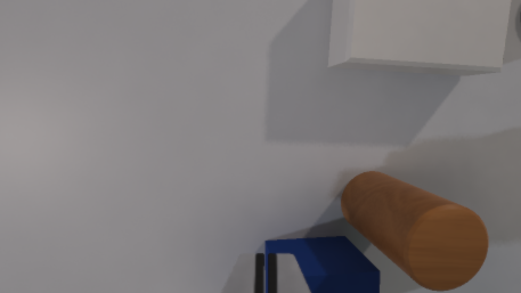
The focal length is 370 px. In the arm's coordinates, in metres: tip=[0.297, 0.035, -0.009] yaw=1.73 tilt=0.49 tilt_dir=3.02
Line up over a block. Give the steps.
Block: pixel (339, 291)
Spot straight below the gripper: (247, 202)
Offset right in the image ≈ 0.029 m
Offset up in the image ≈ -0.023 m
Image right, in the arm's axes = (cos(yaw), sin(yaw)) = (cos(1.73), sin(1.73)) = (-0.159, 0.987)
Image up, in the arm's axes = (-sin(yaw), cos(yaw)) = (-0.987, -0.159)
Move = offset right · image right + offset up · image up = 0.029 · (-0.159, 0.987) + (-0.023) · (-0.987, -0.159) = (0.018, 0.032) m
Goal = tip + move = (0.297, 0.035) + (0.018, 0.032) = (0.315, 0.067) m
Distance to move = √(0.018² + 0.032²) = 0.037 m
Lined up before moving (within 0.02 m)? 0.037 ≥ 0.02, so no
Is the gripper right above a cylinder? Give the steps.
Cylinder: pixel (417, 229)
Spot straight below the gripper: (247, 202)
Offset right in the image ≈ 0.043 m
Offset up in the image ≈ 0.005 m, ignoring height (the point only appears below the landing spot because of the viewpoint)
Image right, in the arm's axes = (cos(yaw), sin(yaw)) = (cos(1.73), sin(1.73)) = (-0.159, 0.987)
Image up, in the arm's axes = (-sin(yaw), cos(yaw)) = (-0.987, -0.159)
Move = offset right · image right + offset up · image up = 0.043 · (-0.159, 0.987) + 0.005 · (-0.987, -0.159) = (-0.012, 0.042) m
Goal = tip + move = (0.297, 0.035) + (-0.012, 0.042) = (0.285, 0.077) m
Distance to move = √((-0.012)² + 0.042²) = 0.044 m
Lined up (within 0.02 m)? 0.044 ≥ 0.02, so no
